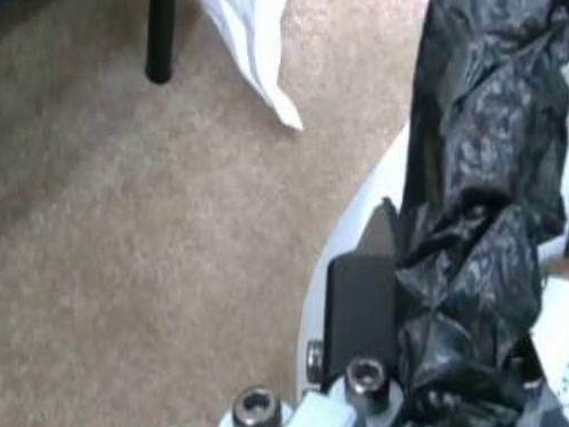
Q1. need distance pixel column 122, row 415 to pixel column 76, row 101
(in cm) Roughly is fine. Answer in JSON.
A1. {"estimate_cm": 24}

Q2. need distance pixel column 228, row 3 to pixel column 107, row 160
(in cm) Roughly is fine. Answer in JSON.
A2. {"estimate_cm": 16}

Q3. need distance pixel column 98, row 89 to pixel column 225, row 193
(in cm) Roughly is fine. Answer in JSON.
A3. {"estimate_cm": 14}

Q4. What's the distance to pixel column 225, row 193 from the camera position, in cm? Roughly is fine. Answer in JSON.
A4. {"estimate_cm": 55}

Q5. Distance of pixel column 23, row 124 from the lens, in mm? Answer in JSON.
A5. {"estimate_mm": 526}

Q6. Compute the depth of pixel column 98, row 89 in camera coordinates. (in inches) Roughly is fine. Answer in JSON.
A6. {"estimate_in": 22}

